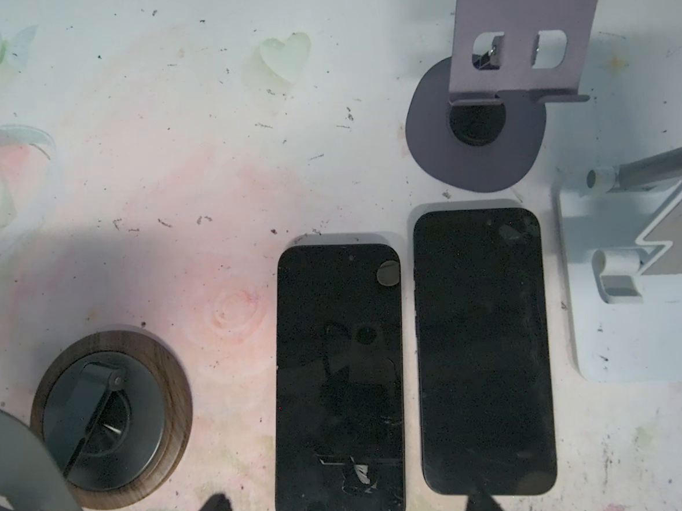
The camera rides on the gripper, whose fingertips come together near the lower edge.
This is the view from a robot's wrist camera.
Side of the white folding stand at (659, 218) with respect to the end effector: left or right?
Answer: right
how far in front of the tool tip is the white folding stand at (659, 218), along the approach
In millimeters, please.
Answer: Around 88 mm forward.
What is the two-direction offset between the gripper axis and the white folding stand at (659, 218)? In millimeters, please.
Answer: The gripper should go 126 mm right and 41 mm up.
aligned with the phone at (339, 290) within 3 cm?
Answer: yes
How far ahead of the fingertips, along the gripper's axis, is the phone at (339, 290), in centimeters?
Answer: About 14.2 cm, forward only.
